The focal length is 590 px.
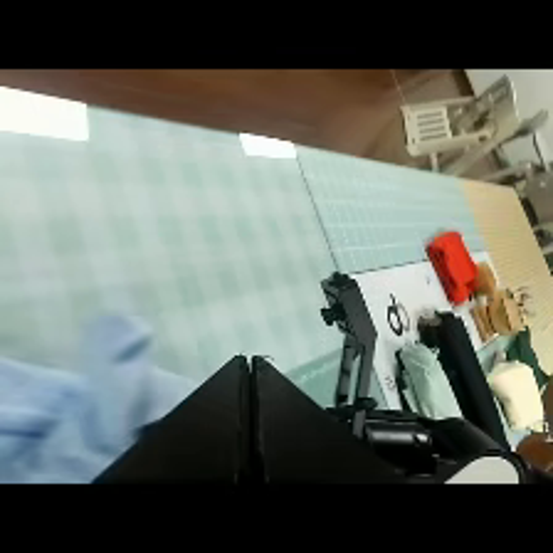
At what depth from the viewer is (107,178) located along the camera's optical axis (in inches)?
25.38

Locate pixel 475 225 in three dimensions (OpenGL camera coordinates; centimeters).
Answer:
(70.3, 19.4, -191.6)

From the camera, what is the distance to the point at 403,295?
1.22m

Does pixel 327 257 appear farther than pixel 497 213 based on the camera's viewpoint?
No

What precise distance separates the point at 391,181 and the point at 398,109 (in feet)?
11.87

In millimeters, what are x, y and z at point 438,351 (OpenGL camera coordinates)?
(361, -132, -1187)

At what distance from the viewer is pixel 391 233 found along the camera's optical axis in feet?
4.21

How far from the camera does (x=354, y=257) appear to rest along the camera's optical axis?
108.4cm

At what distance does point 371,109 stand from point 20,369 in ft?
13.74

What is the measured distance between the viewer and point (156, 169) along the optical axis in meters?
0.72

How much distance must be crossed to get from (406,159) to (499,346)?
10.086ft

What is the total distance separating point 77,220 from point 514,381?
1.15m

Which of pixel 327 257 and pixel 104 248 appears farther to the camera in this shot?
pixel 327 257

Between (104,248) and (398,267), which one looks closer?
(104,248)

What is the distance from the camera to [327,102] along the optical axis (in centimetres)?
370.7

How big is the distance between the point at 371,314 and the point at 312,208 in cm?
22.1

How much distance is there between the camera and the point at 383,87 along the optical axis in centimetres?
474.6

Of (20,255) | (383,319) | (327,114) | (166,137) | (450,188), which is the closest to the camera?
(20,255)

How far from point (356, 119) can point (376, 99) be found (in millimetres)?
605

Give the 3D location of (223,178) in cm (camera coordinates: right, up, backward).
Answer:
(-4.8, 14.9, -82.6)

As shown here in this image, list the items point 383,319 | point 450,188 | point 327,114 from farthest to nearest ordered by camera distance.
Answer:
point 327,114 → point 450,188 → point 383,319

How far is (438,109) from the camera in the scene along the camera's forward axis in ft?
14.19

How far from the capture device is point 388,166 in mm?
1420
